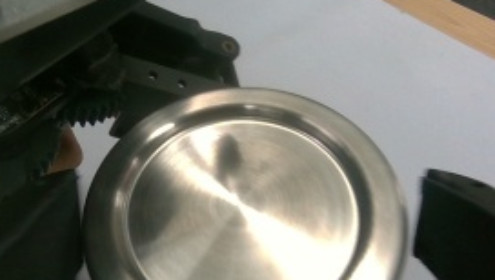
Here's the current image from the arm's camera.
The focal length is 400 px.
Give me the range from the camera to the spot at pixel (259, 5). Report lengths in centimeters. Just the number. 45.5
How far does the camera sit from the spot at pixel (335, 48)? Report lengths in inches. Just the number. 16.1
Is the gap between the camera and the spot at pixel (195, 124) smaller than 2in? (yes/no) no
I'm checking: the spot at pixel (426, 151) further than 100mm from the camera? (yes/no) yes
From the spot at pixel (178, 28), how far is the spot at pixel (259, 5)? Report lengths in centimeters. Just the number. 34.0
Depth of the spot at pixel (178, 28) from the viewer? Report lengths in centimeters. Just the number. 13.5
